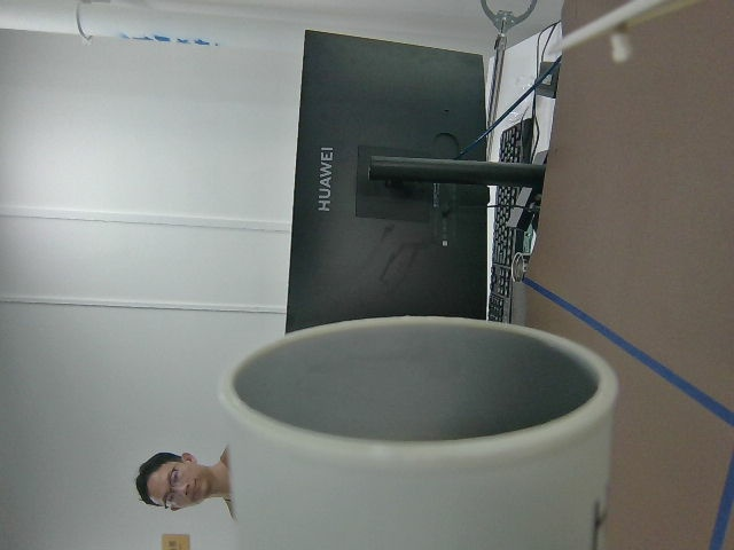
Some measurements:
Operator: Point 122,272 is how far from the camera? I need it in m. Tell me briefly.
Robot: Estimated at 2.57 m.
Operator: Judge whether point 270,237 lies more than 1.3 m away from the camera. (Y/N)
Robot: Y.
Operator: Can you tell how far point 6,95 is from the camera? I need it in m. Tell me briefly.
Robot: About 2.35 m from the camera.
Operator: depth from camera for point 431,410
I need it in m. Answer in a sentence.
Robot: I'd say 0.15 m.
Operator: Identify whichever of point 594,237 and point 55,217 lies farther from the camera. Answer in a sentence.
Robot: Point 55,217, it's more distant.
